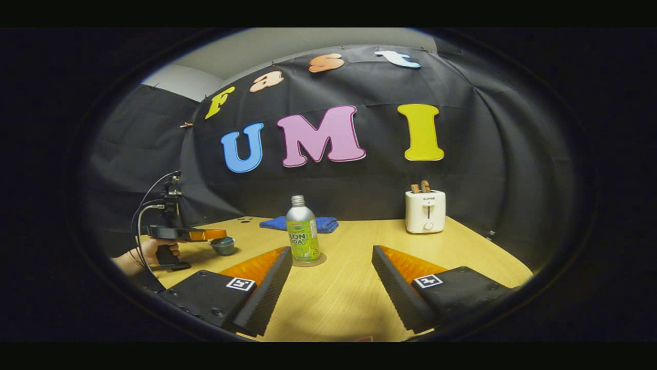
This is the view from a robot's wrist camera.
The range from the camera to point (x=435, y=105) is 21 inches.
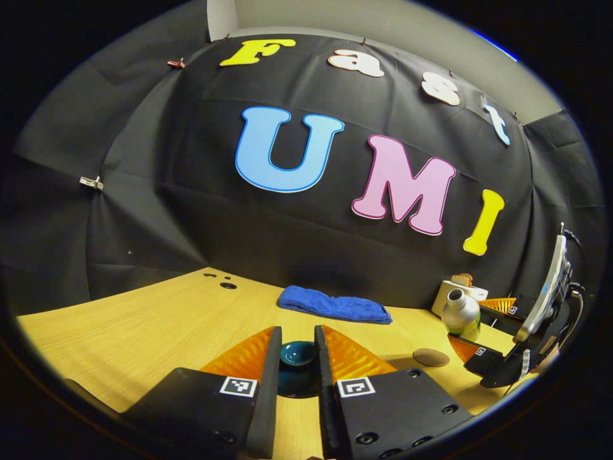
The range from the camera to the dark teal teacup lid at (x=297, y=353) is 4 inches.
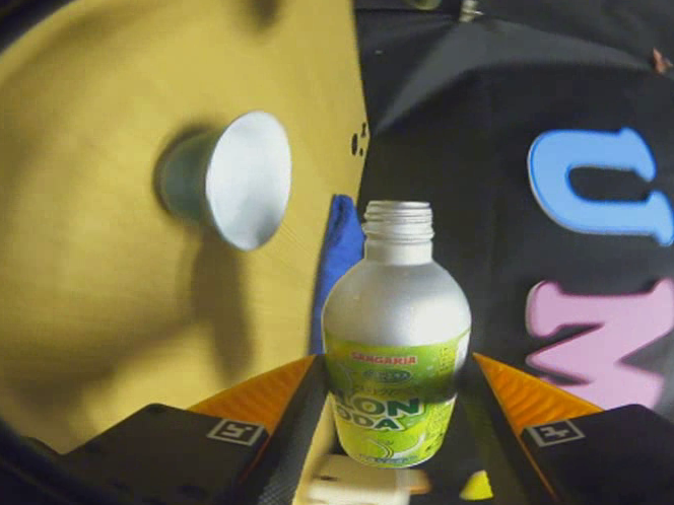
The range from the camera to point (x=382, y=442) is 5 inches.
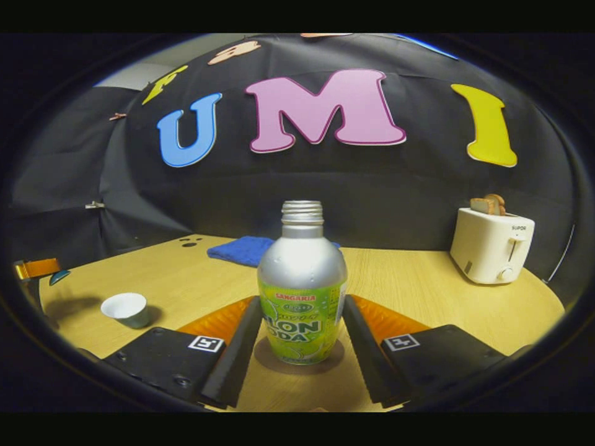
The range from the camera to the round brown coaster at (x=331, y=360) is 5 inches.
